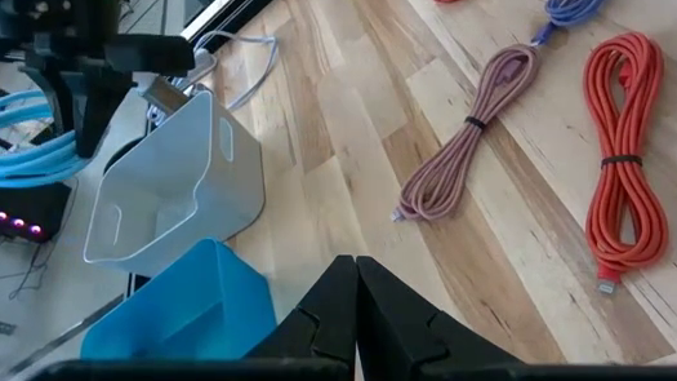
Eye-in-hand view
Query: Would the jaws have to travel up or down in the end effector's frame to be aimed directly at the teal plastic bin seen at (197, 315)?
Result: down
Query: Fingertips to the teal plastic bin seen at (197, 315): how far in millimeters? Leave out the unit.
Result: 343
